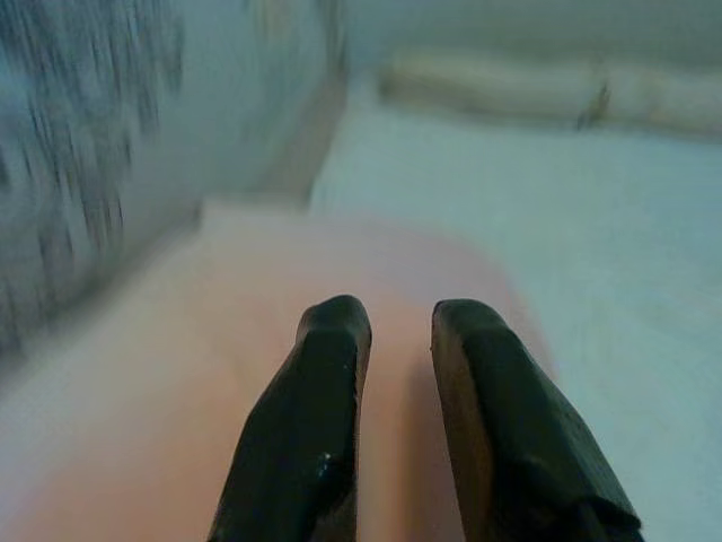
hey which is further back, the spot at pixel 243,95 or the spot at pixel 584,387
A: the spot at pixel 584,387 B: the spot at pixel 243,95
B

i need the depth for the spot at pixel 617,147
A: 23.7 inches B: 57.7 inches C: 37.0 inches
C

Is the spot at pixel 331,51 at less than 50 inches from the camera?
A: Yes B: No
A

